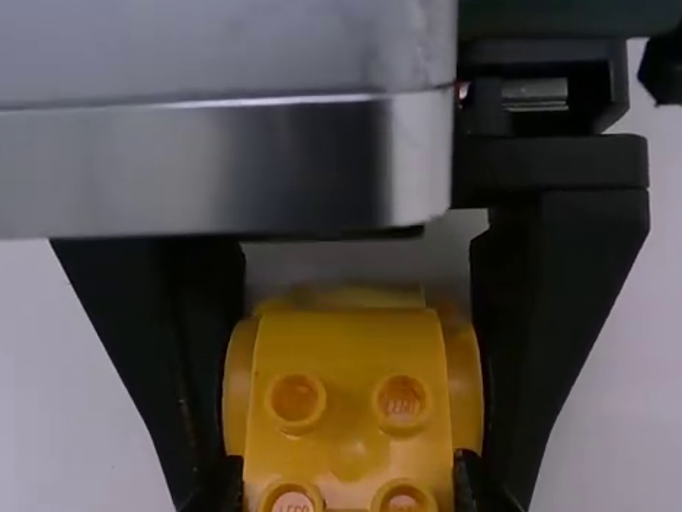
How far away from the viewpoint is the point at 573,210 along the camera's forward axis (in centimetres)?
9.2

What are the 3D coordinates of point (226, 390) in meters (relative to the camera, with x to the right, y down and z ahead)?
(-0.020, 0.023, 0.098)

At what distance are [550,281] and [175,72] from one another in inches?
2.78

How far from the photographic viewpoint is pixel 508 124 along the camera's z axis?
9.3cm

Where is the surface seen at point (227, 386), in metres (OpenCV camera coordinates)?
(-0.020, 0.023, 0.098)

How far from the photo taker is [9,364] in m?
0.157

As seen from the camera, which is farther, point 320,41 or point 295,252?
point 295,252

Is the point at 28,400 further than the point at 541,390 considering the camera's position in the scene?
Yes

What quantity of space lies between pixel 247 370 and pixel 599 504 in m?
0.091

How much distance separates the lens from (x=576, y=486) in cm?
13.1

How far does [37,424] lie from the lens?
147mm

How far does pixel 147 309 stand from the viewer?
0.098 m

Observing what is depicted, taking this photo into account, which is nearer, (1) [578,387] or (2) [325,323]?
(2) [325,323]

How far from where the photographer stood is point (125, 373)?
4.03 inches

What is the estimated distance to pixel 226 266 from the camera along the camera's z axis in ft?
0.461

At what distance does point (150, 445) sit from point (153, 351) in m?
0.055

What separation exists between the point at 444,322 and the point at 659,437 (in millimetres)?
75

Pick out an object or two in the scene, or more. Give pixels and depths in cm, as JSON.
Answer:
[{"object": "silvery metal housing", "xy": [188, 169], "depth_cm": 5.1}]
